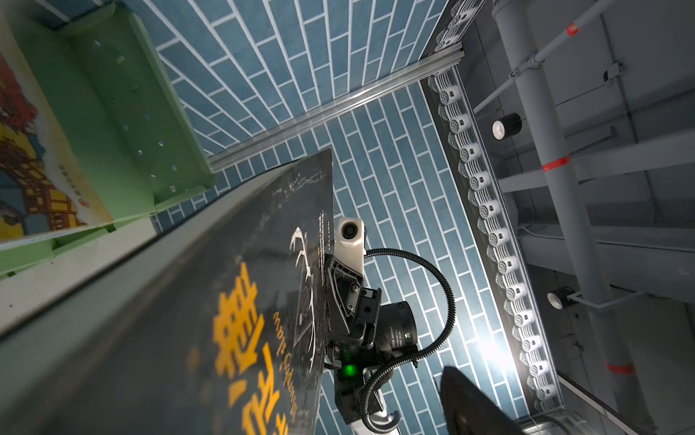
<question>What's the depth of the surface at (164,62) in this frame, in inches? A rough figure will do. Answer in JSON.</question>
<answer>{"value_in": 14}</answer>
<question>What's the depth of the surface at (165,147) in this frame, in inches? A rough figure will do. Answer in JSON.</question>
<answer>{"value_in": 12}</answer>
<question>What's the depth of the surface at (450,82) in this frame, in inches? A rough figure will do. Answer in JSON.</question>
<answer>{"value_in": 27}</answer>
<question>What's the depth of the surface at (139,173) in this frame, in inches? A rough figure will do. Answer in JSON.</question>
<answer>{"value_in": 12}</answer>
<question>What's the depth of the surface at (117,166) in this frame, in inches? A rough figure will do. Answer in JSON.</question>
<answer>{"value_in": 11}</answer>
